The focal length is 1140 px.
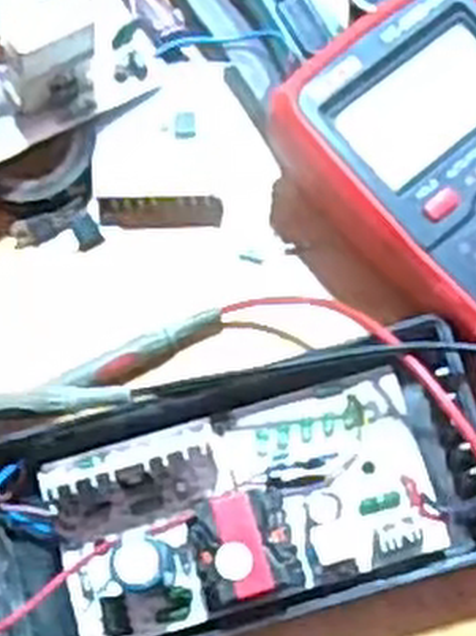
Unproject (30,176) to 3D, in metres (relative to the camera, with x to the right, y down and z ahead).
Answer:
(-0.075, -0.051, 0.424)

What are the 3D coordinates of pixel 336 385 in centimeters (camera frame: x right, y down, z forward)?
(3.5, 2.4, 40.0)

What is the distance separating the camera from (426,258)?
0.381 metres

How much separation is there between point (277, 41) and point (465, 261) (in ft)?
0.418

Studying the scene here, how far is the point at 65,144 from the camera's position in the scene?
42.8 centimetres

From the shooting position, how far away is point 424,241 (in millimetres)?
380

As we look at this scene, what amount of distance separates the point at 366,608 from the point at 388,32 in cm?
19.9

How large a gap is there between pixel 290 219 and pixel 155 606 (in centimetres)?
14.9

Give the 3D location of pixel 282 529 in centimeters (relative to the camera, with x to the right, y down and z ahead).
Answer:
(1.5, 7.1, 38.2)

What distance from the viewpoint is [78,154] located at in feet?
1.415

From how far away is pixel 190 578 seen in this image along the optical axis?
1.253 ft

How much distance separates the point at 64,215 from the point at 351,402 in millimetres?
131

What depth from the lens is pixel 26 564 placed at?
0.397m

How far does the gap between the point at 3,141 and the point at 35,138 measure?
0.036 ft

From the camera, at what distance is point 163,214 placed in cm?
43.4

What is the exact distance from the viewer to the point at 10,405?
1.291 ft

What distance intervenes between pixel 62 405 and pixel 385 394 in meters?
0.111

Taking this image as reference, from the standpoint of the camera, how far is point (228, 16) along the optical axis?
0.449m
